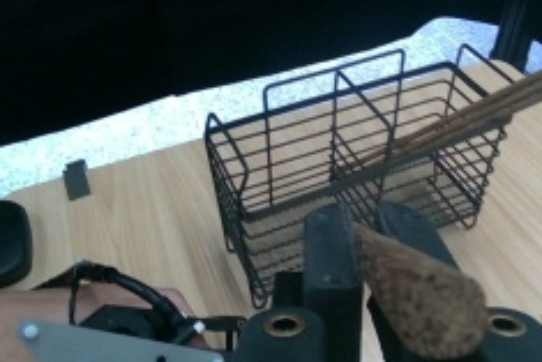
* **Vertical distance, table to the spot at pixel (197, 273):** 0 mm
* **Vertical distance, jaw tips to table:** 252 mm
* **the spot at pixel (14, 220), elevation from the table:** 21 mm
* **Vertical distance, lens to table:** 339 mm
